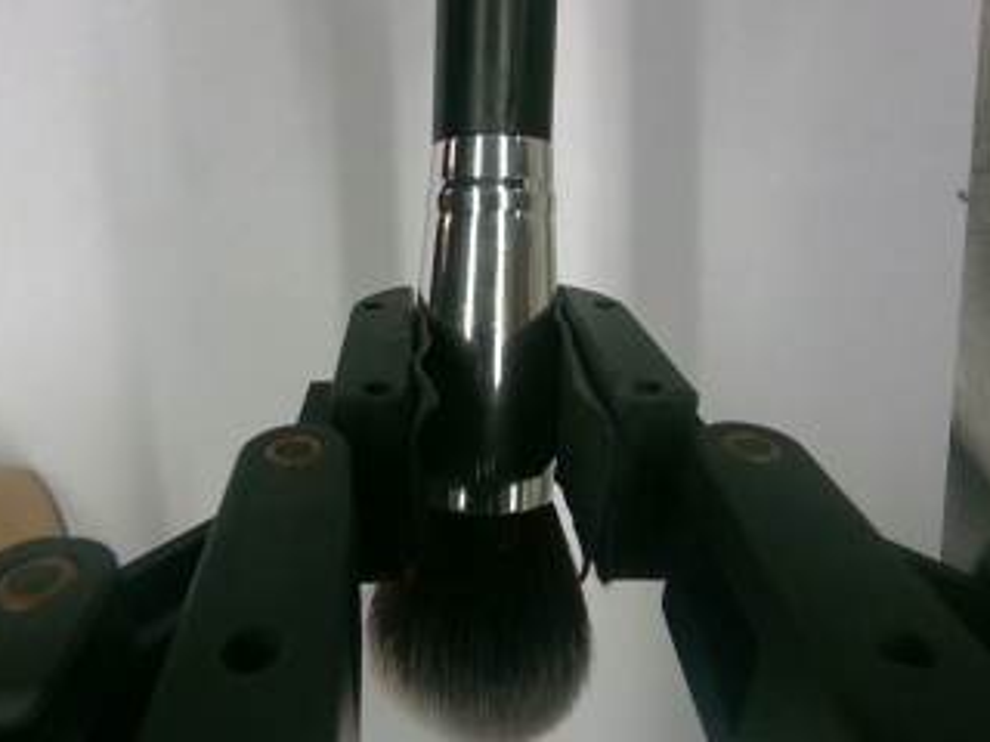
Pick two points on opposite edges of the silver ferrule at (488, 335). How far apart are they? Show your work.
Physical size ≈ 5.1 cm
Opposite edges: (488, 134), (488, 511)
Size in the image = 511 − 134 = 377 px
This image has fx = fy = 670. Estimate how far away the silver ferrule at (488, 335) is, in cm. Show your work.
Depth = focal length × physical size ÷ size in the image = 670 × 5.1 ÷ 377 = 9.1 cm
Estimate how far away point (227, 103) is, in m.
0.195
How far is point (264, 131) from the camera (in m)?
0.195
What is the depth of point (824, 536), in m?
0.061
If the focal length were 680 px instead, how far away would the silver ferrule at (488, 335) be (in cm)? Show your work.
Depth = focal length × physical size ÷ size in the image = 680 × 5.1 ÷ 377 = 9.2 cm
